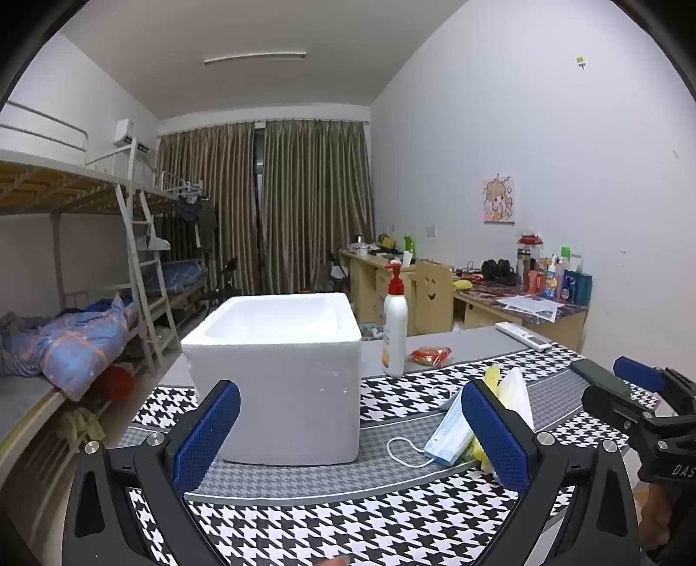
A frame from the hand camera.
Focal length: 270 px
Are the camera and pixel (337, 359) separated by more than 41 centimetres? No.
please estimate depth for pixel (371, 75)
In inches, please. 100.9 inches.
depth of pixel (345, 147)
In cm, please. 356.8 centimetres.
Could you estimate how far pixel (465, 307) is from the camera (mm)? 1210 millimetres.
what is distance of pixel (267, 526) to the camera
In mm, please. 180 millimetres.
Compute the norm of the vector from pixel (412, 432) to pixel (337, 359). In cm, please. 18.1 centimetres.
